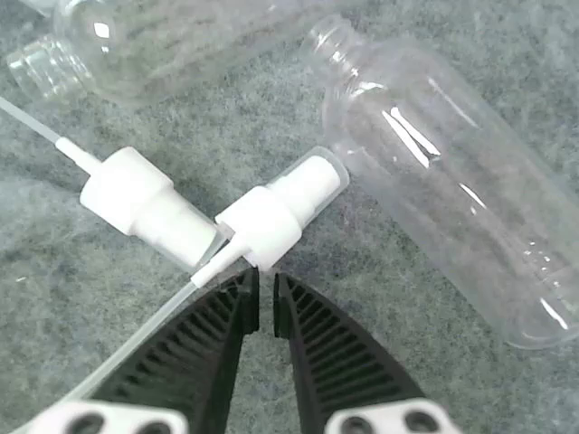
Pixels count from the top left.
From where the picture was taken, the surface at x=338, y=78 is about 15 centimeters away.
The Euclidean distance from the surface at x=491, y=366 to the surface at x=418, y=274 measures 4 centimeters.
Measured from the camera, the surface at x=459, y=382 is 14 centimeters away.
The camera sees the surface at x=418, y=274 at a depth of 14 centimeters.
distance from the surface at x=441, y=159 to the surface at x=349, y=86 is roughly 4 centimeters
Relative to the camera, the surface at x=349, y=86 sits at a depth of 15 centimeters.
